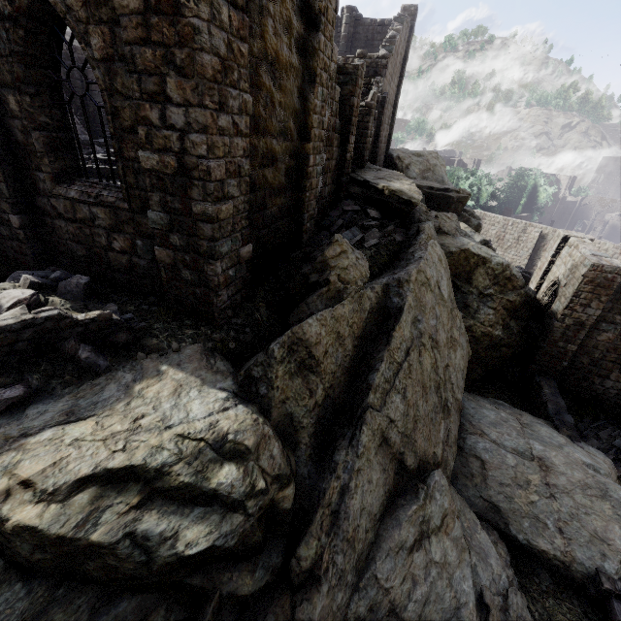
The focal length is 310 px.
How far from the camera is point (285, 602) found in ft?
14.7

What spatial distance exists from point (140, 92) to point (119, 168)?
5.55ft

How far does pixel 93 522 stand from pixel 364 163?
18.9 metres

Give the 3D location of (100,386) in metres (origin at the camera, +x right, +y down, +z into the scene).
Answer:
(-3.27, 1.19, 4.83)

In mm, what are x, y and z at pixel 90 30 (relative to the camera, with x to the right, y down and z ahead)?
(-3437, -4378, 4855)

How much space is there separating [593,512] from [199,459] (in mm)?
11796

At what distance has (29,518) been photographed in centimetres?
334

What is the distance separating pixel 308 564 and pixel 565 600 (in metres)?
8.84

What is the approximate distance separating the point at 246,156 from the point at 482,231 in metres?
38.6

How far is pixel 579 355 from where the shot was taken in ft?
50.2

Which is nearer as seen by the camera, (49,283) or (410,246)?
(49,283)

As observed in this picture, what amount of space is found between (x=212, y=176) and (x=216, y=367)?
3.27 meters

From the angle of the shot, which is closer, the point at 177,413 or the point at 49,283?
the point at 177,413

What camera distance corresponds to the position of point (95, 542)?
3393mm

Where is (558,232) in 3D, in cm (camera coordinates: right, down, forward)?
(1413, -445, 1770)

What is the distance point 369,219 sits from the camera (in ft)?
43.9

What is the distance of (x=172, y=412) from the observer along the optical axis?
15.0 ft

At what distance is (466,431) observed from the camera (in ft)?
38.3

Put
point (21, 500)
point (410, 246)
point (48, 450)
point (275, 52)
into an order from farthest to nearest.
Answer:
point (410, 246), point (275, 52), point (48, 450), point (21, 500)

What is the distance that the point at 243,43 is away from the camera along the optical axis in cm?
492

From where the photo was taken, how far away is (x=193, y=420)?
452cm

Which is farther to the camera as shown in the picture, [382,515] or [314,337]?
[382,515]

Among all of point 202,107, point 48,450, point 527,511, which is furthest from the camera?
point 527,511
